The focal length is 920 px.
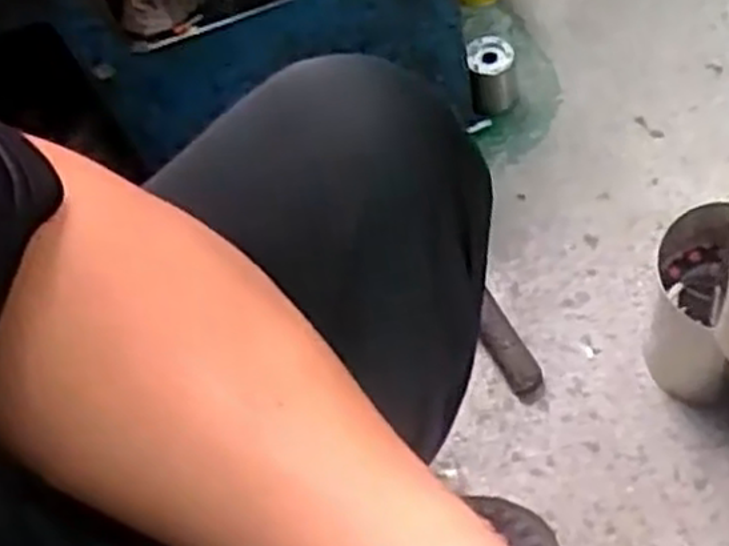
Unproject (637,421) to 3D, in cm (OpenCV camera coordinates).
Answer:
(24.7, 13.4, 81.5)

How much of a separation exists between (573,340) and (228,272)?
57.0cm

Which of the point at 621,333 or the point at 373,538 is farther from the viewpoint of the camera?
the point at 621,333

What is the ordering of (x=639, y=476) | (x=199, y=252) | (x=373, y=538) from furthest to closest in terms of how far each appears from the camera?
1. (x=639, y=476)
2. (x=199, y=252)
3. (x=373, y=538)

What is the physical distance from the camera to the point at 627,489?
0.782 m

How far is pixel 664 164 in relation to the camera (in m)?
0.937

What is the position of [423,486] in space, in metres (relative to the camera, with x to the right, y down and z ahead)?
(0.022, 0.075, 0.335)

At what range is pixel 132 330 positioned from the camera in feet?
1.106

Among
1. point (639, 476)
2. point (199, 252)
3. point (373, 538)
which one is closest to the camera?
point (373, 538)

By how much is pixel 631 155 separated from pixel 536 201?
118mm

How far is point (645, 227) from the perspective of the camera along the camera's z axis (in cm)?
89.8

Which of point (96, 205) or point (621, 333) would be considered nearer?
point (96, 205)

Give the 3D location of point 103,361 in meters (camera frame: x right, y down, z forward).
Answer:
(-0.085, 0.029, 0.333)

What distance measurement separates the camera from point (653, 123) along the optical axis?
95.9cm

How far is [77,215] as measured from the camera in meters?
0.348

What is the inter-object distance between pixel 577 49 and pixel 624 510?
20.58 inches

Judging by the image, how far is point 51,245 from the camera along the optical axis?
339mm

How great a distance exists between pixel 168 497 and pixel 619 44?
2.736 feet

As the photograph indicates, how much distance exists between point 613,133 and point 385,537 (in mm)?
730

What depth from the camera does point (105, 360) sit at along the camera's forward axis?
0.333 metres

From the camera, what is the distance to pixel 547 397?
84.3 centimetres

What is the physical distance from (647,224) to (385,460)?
639mm

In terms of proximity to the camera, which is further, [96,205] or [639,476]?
[639,476]
